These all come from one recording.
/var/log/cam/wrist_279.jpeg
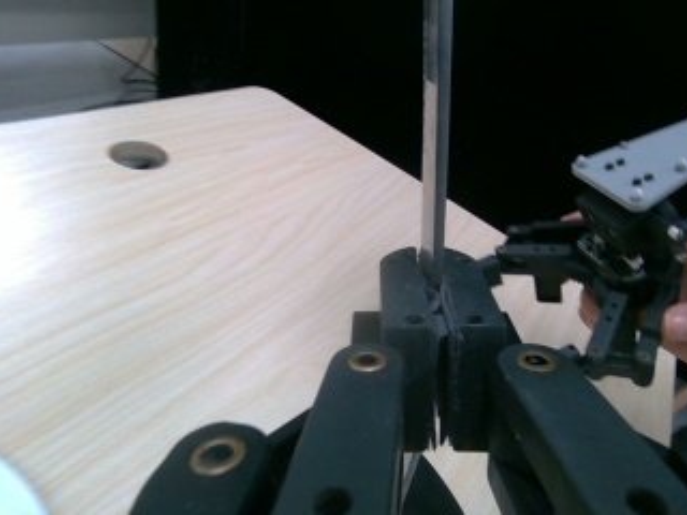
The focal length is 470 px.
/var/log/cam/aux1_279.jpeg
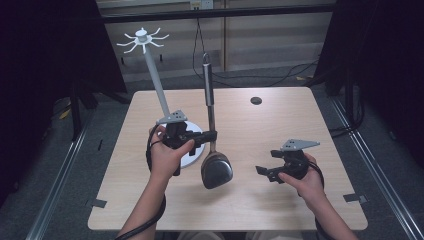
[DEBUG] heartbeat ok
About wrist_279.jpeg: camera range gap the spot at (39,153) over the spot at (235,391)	115 mm
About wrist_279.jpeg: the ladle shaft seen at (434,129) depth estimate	86 mm
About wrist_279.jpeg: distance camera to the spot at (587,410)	58 mm
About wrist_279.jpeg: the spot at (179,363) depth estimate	295 mm
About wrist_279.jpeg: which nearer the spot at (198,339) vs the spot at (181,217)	the spot at (198,339)
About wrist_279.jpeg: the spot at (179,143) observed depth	479 mm
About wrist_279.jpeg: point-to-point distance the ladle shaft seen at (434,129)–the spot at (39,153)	422 mm
